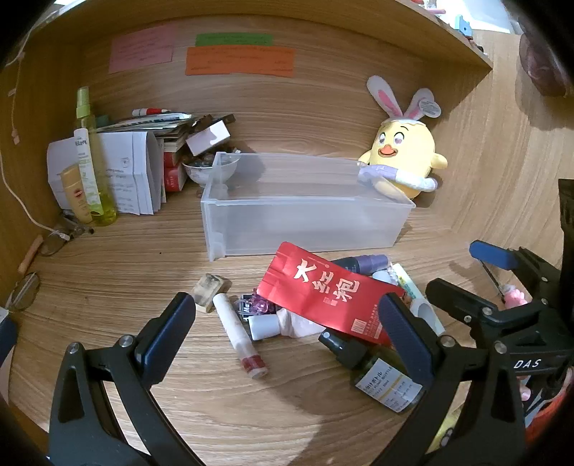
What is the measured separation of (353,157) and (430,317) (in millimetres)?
422

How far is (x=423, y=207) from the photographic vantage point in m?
0.43

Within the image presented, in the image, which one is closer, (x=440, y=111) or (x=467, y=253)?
(x=467, y=253)

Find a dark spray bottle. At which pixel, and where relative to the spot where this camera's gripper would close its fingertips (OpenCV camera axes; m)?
(373, 369), offset (0.060, 0.060, -0.010)

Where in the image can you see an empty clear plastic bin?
(305,211)

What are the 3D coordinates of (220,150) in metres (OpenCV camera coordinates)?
(-0.122, -0.150, 0.377)

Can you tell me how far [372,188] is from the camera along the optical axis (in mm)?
352

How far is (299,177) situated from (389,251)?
0.19m

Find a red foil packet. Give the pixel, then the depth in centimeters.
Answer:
[330, 290], 18.4 centimeters

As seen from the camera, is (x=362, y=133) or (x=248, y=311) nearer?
(x=248, y=311)

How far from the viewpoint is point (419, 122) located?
1.158 ft

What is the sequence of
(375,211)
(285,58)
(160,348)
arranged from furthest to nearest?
1. (285,58)
2. (375,211)
3. (160,348)

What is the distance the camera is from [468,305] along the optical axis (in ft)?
0.31

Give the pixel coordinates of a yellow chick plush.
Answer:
(402, 157)

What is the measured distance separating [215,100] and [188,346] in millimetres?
414

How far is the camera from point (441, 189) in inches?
15.62

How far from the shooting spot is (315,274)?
0.19 m

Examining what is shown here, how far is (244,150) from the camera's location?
1.436 feet

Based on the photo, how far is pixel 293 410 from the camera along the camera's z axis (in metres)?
0.12

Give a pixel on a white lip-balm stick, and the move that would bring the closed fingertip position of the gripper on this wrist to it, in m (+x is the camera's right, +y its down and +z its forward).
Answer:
(237, 330), offset (-0.040, 0.046, 0.033)

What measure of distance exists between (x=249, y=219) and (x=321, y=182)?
20.8cm

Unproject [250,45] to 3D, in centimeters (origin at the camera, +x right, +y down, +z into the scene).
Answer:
(-6.9, -35.6, 30.6)
